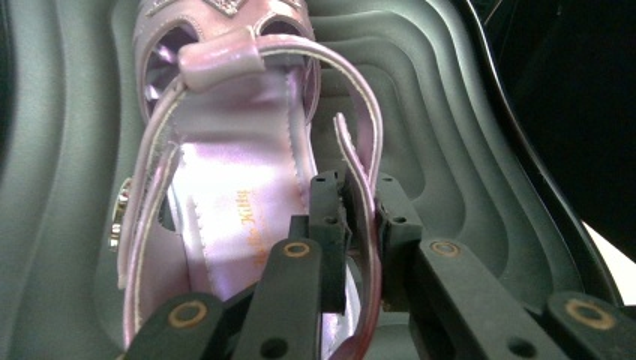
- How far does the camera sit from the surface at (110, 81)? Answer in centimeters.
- 14.4 centimeters
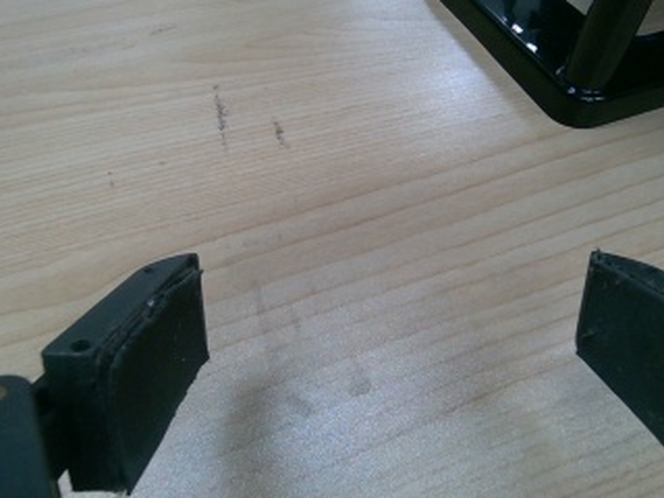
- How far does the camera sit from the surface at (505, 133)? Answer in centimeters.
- 16.8 centimeters
